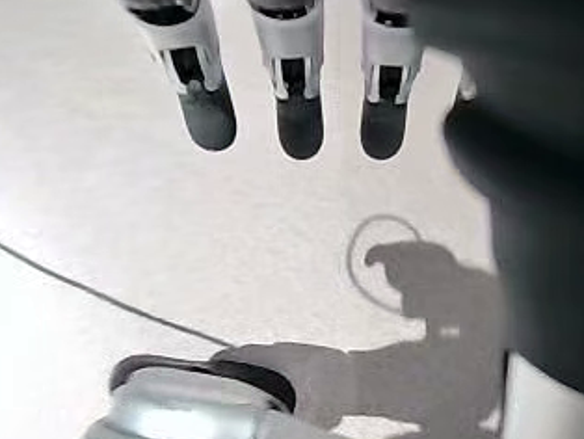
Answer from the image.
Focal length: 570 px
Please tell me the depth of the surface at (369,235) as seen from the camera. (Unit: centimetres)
68.6 centimetres

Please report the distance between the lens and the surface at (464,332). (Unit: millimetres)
675 millimetres

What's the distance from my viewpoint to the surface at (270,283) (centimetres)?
64.7 centimetres

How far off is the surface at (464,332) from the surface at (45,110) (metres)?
0.525 metres

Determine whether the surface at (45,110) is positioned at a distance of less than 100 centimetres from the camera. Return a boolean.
True

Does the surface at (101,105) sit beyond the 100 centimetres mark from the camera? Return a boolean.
False

